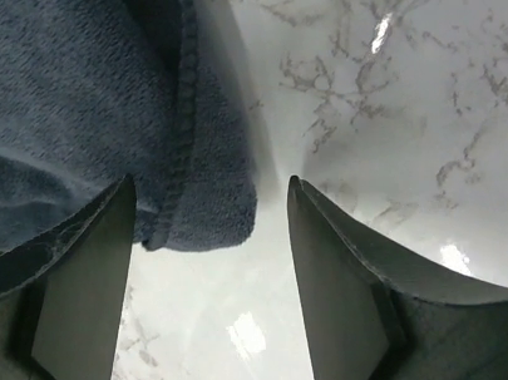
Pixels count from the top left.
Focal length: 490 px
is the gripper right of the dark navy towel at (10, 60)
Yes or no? yes
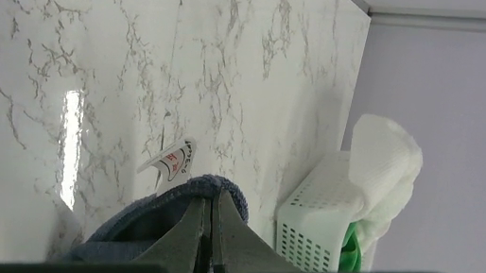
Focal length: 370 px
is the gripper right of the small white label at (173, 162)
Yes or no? yes
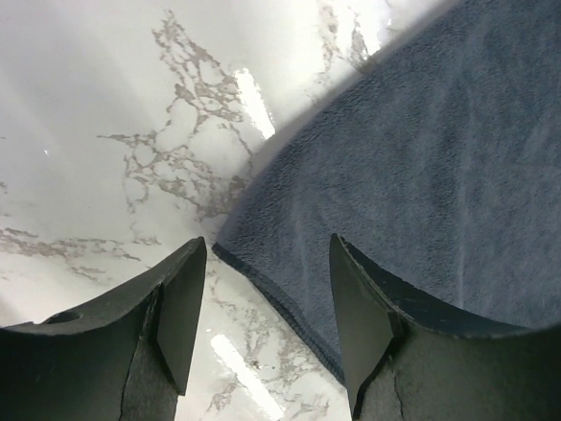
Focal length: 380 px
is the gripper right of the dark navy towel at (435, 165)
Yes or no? no
